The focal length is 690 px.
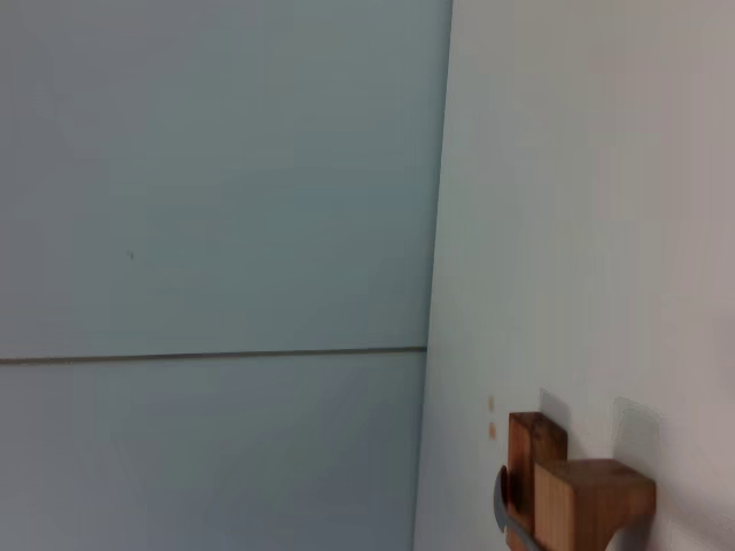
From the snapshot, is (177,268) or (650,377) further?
(177,268)

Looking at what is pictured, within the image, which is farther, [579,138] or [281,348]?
[281,348]

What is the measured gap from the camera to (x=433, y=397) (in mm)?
523

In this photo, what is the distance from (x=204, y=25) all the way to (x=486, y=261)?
24.0 centimetres

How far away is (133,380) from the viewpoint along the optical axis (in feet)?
1.650

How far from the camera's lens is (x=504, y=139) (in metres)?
0.375

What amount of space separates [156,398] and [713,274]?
409 mm

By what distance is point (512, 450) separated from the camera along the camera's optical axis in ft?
1.063

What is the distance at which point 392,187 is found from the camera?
50.8cm

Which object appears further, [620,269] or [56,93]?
[56,93]

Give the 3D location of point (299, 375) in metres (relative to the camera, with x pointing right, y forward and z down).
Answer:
(-0.058, 0.528, 0.075)

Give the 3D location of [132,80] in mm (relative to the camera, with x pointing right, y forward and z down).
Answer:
(-158, 456, -128)

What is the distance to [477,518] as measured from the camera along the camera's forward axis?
1.387ft

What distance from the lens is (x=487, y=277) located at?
403mm

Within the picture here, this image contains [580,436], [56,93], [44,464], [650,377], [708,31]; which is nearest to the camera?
[708,31]

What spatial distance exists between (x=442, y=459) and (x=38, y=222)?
1.053 ft

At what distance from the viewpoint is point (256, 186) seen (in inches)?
19.17

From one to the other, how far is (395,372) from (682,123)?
0.355 metres

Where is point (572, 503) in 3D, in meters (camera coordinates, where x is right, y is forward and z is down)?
(0.066, 0.234, 0.075)

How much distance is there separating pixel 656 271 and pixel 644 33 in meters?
0.082

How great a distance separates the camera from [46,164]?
45.7 centimetres

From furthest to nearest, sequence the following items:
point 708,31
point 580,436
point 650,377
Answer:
point 580,436
point 650,377
point 708,31
